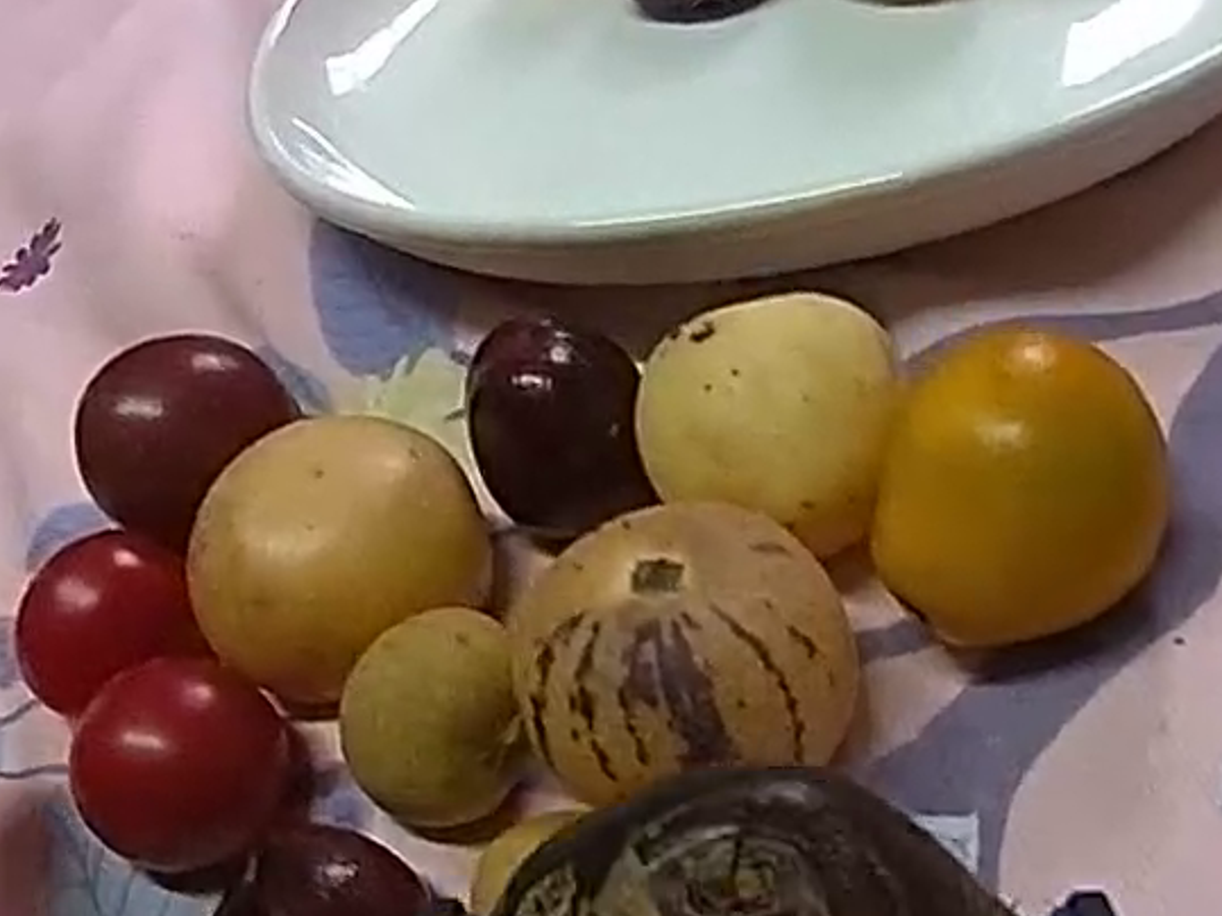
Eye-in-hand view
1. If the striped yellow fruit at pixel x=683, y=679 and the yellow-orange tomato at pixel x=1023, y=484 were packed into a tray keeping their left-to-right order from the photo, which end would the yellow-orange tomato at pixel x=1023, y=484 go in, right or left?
Right.
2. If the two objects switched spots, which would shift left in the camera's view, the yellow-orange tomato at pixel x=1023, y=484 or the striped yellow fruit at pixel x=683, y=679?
The yellow-orange tomato.
